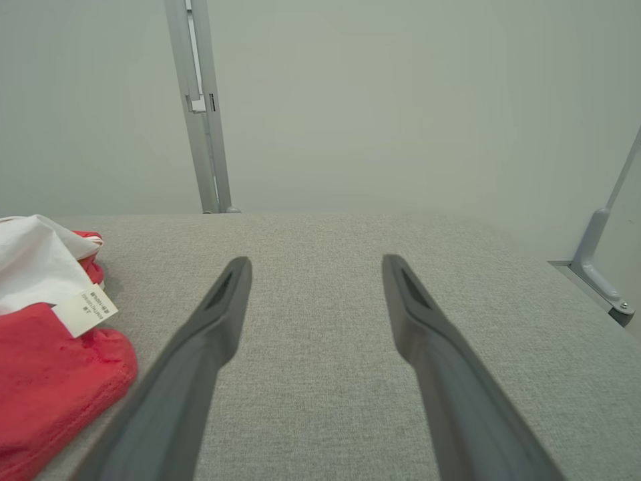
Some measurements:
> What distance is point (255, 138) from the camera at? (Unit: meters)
0.740
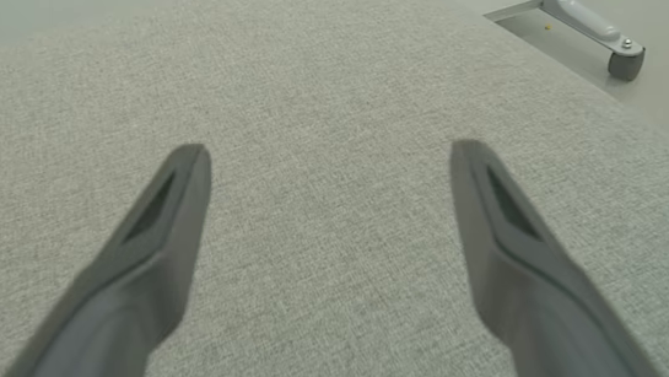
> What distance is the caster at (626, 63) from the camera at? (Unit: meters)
0.973
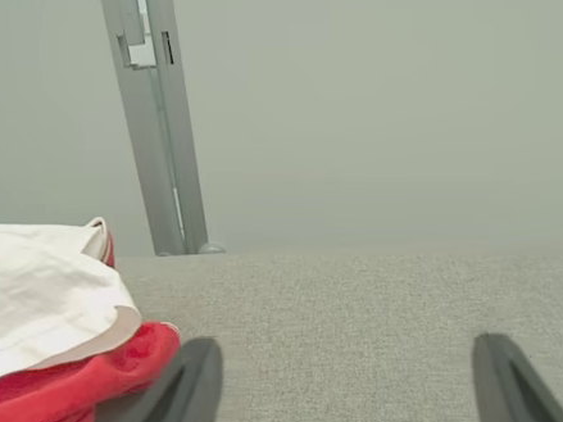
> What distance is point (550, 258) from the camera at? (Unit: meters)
0.465
